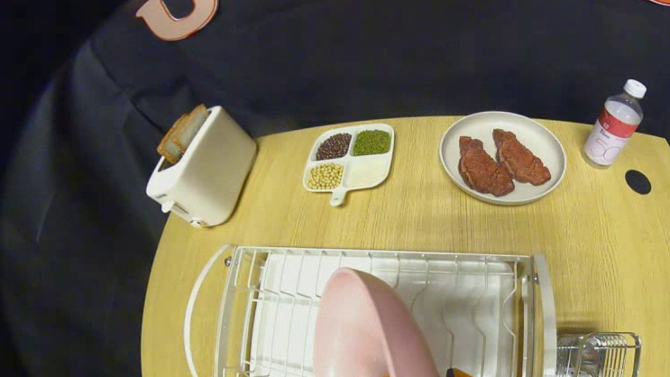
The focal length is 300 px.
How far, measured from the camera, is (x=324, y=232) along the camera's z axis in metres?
0.433

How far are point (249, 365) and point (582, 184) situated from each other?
1.935 ft

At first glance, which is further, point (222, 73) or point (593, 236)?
point (222, 73)

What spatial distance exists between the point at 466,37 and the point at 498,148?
0.230 meters

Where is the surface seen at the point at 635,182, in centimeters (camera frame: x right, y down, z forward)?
(45.5, -5.0, 28.8)

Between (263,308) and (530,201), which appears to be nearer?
(530,201)

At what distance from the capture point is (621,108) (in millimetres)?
238

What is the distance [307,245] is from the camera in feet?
1.414

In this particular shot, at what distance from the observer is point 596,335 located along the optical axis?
15.0cm

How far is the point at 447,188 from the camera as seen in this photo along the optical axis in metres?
0.402

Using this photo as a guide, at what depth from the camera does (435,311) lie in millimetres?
300

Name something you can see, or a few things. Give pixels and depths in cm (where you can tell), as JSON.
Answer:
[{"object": "white toaster", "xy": [206, 170], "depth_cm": 47.7}, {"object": "small wire basket", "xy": [622, 352]}, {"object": "small bottle", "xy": [614, 126], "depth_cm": 25.9}, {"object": "pink plate", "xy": [368, 343]}, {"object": "white wire dish rack", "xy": [263, 315]}]

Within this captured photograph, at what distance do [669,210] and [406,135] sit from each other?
1.571 feet

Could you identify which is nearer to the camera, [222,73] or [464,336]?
[464,336]

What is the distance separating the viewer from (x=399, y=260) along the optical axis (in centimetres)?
35.5

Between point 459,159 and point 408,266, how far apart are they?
0.204 meters

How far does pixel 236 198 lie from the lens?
545 millimetres

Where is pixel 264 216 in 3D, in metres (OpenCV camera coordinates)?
(-0.123, 0.048, 0.504)
